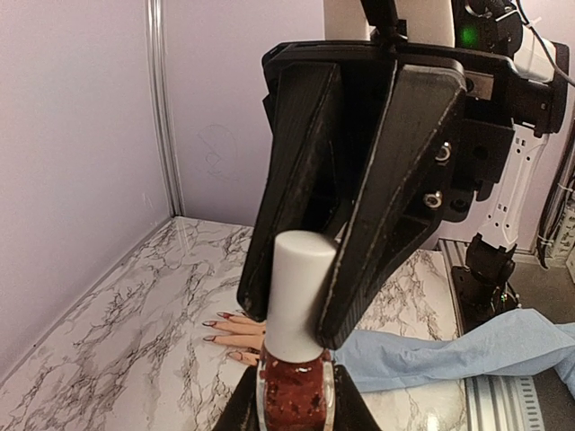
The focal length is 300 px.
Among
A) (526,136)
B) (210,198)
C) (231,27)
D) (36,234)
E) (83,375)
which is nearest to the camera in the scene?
(526,136)

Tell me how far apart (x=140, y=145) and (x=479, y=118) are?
756mm

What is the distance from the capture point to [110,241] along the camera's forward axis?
0.621 m

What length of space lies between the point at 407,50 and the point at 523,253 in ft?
2.598

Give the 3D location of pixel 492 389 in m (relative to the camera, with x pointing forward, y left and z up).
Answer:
(0.338, -0.298, -0.251)

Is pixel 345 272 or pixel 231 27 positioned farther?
pixel 231 27

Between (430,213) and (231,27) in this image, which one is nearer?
(430,213)

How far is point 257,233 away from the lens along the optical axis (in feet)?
0.245

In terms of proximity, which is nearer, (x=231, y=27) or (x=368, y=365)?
(x=368, y=365)

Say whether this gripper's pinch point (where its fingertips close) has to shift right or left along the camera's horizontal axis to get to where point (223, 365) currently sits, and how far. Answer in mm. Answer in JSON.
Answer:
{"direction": "left", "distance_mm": 105}

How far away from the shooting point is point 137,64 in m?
0.601

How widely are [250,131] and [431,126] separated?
66.7 centimetres

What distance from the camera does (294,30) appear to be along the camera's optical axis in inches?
21.82

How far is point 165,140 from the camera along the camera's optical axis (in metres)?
0.743

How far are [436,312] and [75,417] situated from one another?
61.2cm

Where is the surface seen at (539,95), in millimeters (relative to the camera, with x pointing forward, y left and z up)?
(71, -81, 41)

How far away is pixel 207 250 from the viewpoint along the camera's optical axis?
0.667 meters

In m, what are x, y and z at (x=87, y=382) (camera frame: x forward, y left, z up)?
(0.350, 0.319, -0.249)

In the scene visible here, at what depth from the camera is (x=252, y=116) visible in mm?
674

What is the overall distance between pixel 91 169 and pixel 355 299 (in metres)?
0.660

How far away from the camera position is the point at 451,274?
57.8 centimetres

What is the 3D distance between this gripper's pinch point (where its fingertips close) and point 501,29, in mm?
227

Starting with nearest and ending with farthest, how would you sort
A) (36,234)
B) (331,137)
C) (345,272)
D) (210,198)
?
(345,272)
(331,137)
(36,234)
(210,198)

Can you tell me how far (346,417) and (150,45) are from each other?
82.5 centimetres

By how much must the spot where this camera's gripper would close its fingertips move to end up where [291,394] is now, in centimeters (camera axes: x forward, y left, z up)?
(-2.5, 0.1, 0.9)

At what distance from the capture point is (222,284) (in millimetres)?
568

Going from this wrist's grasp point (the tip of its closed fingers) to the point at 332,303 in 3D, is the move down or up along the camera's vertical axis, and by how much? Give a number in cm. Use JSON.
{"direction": "up", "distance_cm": 3.5}
